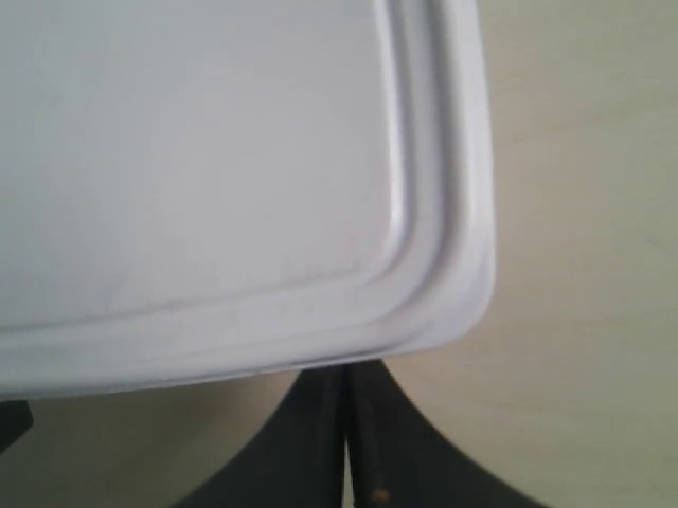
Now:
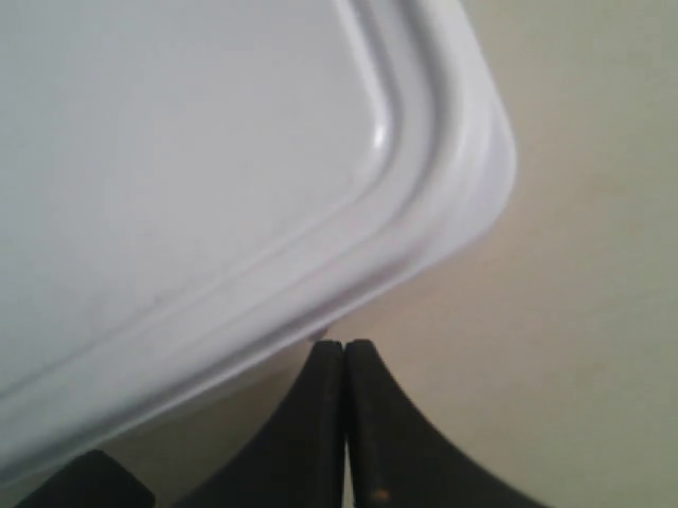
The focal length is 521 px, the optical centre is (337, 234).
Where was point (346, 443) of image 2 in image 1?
on the gripper
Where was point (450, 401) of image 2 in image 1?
out of view
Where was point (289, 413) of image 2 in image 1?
on the gripper
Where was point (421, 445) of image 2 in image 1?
on the gripper
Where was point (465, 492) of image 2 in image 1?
on the gripper
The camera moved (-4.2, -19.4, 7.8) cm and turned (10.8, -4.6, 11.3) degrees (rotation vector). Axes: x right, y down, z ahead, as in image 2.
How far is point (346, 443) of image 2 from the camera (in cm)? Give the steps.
Match in image 1: it moves with the camera, so can't triangulate
Depth: about 10.4 cm
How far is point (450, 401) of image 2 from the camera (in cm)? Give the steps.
Match in image 1: out of view, so can't triangulate
Depth: about 13.3 cm
